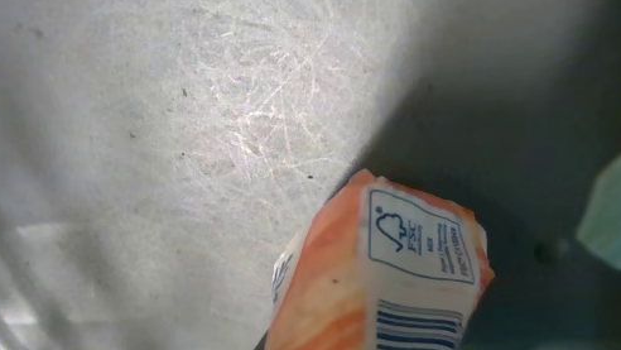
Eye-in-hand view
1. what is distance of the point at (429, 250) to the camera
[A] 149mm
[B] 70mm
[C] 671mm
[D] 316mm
[B] 70mm
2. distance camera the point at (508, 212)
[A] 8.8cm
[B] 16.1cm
[A] 8.8cm
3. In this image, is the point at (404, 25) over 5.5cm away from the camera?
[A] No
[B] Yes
[B] Yes
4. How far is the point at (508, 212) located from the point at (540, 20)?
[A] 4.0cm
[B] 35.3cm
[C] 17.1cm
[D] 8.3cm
[A] 4.0cm
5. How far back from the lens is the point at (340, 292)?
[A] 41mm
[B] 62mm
[B] 62mm
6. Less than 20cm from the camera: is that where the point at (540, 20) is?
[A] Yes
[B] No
[A] Yes
